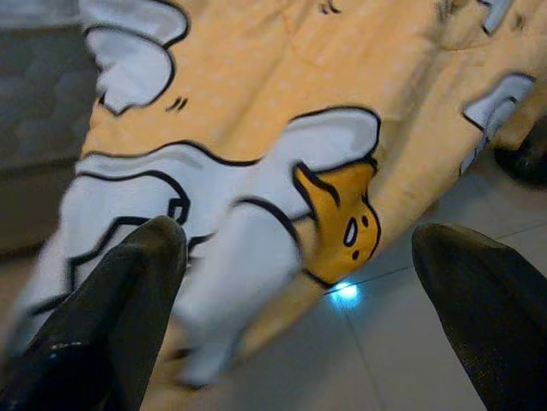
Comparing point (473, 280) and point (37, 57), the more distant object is point (37, 57).
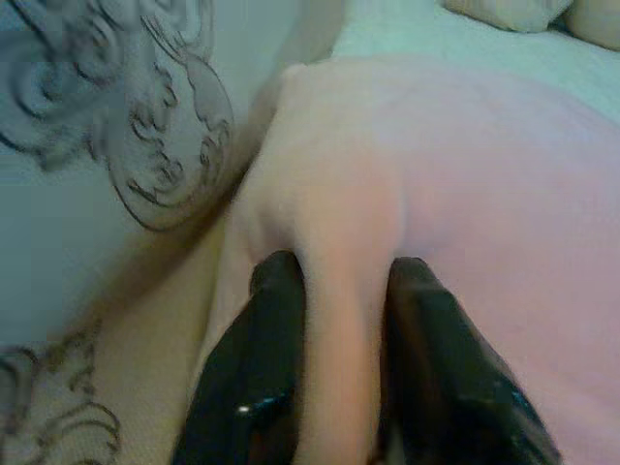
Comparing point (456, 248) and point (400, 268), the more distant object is point (456, 248).
